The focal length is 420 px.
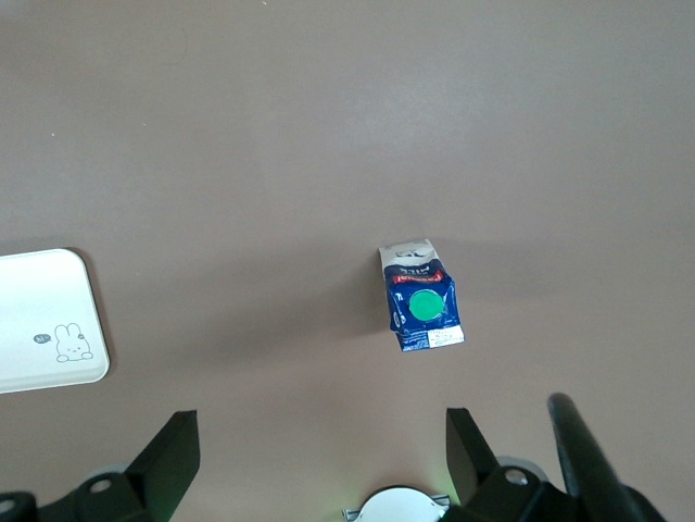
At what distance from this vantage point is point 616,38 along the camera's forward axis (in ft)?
1.855

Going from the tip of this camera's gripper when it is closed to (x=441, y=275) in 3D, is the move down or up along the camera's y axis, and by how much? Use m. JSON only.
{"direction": "up", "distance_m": 0.046}

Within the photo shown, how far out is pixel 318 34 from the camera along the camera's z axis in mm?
570

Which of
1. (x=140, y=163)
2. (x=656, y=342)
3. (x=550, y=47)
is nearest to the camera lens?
(x=550, y=47)

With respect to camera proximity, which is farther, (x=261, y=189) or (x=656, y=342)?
(x=656, y=342)

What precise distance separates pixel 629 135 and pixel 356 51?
0.403 metres

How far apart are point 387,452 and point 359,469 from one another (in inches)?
2.19

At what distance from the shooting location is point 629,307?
2.117ft

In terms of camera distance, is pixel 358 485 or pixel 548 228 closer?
pixel 548 228

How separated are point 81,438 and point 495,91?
857mm

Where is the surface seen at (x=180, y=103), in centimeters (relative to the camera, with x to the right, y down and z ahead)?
(-24.0, -22.5, 59.1)

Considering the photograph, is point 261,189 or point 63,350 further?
point 63,350

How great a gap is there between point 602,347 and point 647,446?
20.1 cm

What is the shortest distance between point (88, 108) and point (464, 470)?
0.683 meters

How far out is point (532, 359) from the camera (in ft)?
2.183

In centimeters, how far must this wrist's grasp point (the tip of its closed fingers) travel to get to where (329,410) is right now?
55.6

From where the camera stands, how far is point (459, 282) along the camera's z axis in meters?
0.641

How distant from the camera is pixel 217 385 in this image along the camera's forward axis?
682mm

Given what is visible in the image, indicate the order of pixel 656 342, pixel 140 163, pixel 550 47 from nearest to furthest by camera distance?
pixel 550 47, pixel 140 163, pixel 656 342

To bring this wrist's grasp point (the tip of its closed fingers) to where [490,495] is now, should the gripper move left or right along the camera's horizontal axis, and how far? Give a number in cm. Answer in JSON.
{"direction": "right", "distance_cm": 4.4}

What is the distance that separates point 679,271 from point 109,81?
882 millimetres

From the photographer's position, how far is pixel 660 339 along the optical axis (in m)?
0.656

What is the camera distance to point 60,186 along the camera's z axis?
2.025 ft

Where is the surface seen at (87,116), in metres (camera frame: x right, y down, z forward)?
(-0.377, -0.209, 0.597)

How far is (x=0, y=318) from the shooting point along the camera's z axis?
65.1 centimetres

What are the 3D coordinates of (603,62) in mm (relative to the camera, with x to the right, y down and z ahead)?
(348, -275, 572)

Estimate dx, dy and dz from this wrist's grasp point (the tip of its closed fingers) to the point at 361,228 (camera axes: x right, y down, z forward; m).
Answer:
(0.027, -0.110, 0.462)
